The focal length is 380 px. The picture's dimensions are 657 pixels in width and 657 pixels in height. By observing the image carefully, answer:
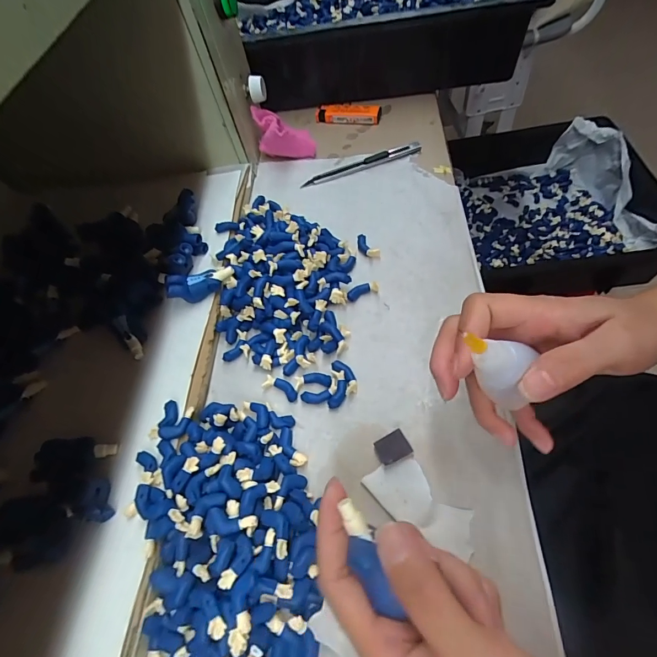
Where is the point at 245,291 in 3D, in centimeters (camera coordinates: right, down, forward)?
(-7.0, -3.1, 32.6)

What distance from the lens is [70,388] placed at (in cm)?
30.7

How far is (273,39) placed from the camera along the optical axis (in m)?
0.429

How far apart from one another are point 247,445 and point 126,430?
0.311 feet

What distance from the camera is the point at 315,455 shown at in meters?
0.273

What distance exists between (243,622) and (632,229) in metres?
0.716

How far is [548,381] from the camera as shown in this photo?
7.31 inches

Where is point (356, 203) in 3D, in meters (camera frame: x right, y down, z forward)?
(0.029, -0.131, 0.401)

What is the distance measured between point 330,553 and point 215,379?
185 millimetres

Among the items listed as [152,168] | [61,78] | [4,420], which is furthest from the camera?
[152,168]

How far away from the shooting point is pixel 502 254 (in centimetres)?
60.4

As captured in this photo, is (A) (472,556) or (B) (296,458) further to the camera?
(B) (296,458)

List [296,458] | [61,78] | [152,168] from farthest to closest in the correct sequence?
[152,168] > [61,78] > [296,458]

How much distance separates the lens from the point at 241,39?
417 mm

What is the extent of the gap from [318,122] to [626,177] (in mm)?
477

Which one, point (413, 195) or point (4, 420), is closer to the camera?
point (4, 420)

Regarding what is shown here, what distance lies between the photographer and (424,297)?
1.074 ft

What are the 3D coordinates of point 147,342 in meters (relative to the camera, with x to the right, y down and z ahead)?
(-0.152, 0.012, 0.323)

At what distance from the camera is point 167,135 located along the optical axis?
0.395 meters

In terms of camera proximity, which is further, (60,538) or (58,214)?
(58,214)

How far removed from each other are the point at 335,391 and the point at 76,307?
24.4 cm

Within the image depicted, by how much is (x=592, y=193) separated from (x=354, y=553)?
744 mm

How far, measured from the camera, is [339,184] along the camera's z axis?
0.421 meters
